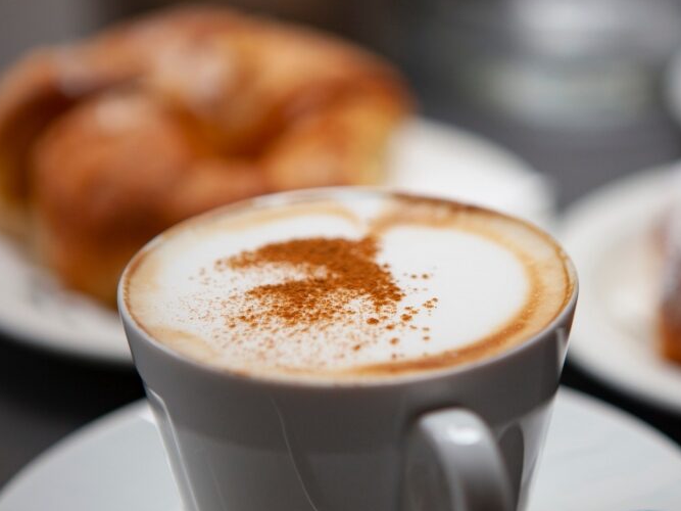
the cup rim at pixel x=345, y=380/the croissant at pixel x=172, y=132 farther from lens = croissant
the point at x=331, y=466 vs the point at x=597, y=70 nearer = point at x=331, y=466
depth to the point at x=287, y=410 (centimetres) = 33
